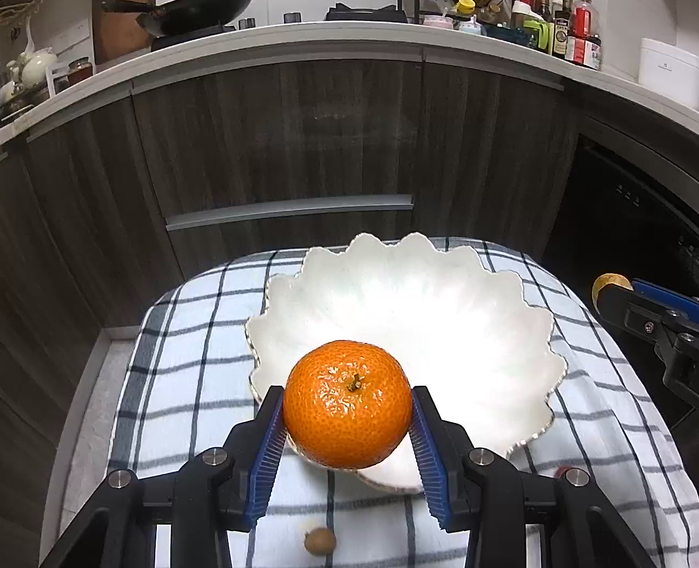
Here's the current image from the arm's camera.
- the spot at (x=307, y=107) depth from viewpoint: 58.6 centimetres.
- the spot at (x=398, y=407) depth from viewpoint: 9.7 centimetres.
- the spot at (x=466, y=121) depth from viewpoint: 62.8 centimetres.
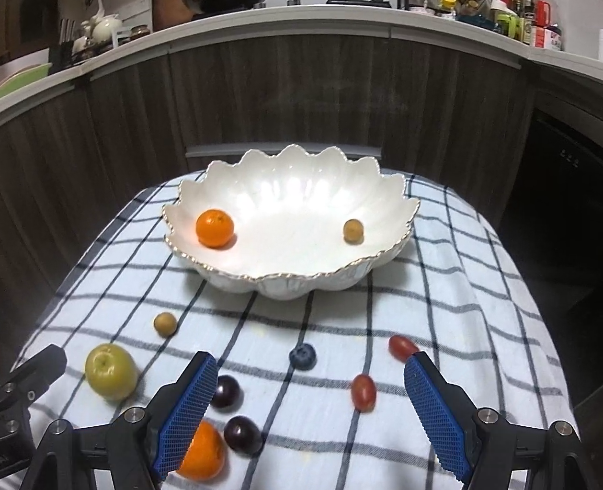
- the spot at (x=438, y=299) depth from viewpoint: 27.0 centimetres.
- the spot at (x=391, y=340) depth from viewpoint: 23.0 centimetres.
- the spot at (x=263, y=250) depth from viewpoint: 34.1 centimetres.
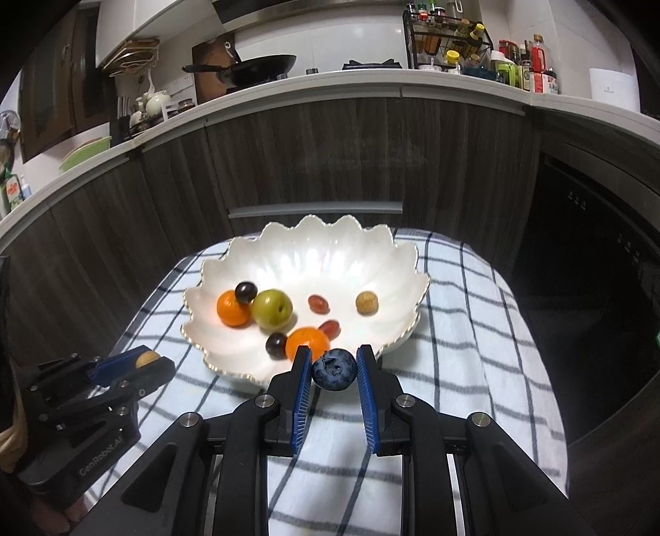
- the spot at (x=170, y=337) depth from viewpoint: 30.3 centimetres.
- the spot at (x=164, y=172) depth from viewpoint: 73.1 centimetres.
- the spot at (x=260, y=117) depth from viewpoint: 58.8 centimetres.
